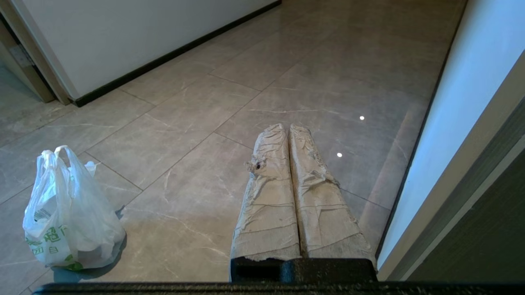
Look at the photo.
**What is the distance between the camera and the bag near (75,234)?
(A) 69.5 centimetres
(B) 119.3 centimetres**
(A) 69.5 centimetres

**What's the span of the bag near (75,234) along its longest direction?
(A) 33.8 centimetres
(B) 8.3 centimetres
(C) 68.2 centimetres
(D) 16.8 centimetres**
(A) 33.8 centimetres

